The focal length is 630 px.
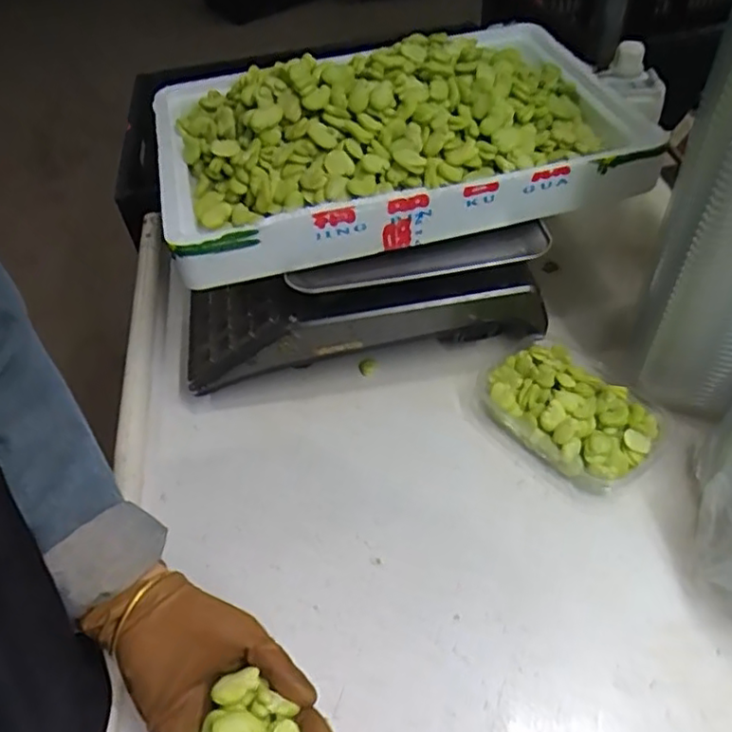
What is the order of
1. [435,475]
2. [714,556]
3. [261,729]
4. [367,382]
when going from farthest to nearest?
1. [367,382]
2. [435,475]
3. [714,556]
4. [261,729]

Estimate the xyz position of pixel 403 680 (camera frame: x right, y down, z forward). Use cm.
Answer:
(2.6, 22.1, 44.4)

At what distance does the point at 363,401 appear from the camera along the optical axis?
614 millimetres

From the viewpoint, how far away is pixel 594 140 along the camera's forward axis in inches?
23.71

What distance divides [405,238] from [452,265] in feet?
0.153

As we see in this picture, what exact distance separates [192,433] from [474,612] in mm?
300

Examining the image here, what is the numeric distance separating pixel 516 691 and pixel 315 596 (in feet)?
0.521

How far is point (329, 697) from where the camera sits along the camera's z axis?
0.443m

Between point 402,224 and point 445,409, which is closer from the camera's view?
point 402,224

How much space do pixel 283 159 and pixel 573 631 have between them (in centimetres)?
43.7

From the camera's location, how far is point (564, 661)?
450mm

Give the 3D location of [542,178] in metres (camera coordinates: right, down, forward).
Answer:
(0.147, -0.156, 0.525)

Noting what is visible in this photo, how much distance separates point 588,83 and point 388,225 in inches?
9.45

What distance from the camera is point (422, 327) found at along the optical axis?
574mm

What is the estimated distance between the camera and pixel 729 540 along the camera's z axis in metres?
0.436

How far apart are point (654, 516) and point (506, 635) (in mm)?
155

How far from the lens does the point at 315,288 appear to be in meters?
0.526

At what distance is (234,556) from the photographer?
0.512 metres

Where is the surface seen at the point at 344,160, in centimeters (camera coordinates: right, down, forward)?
(-1.8, -17.1, 52.6)

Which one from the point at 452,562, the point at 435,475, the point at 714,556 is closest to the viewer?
the point at 714,556

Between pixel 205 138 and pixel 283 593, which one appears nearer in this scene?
pixel 283 593

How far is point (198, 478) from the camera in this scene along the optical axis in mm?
567
